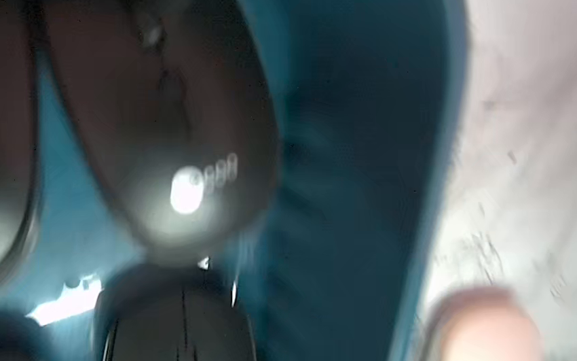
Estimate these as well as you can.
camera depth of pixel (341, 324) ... 6 inches
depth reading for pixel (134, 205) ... 5 inches
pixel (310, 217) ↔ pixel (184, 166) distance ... 2 inches
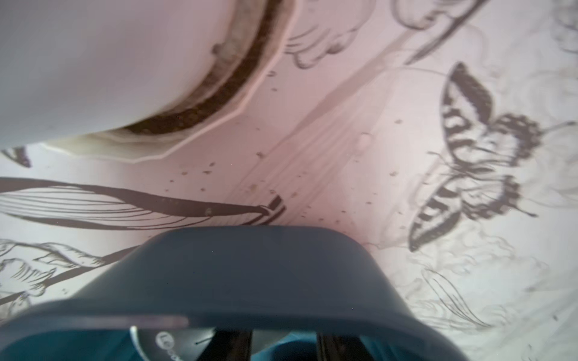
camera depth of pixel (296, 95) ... 4 inches
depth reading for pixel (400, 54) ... 4 inches
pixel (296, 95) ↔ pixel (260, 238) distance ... 3 inches
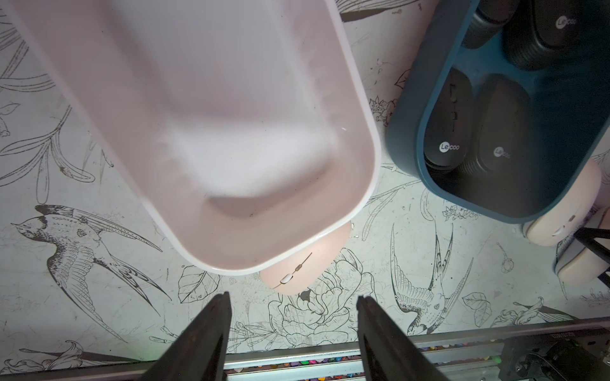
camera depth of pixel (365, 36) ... 8 inches
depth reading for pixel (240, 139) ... 8 inches
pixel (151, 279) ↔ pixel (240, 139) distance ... 7 inches
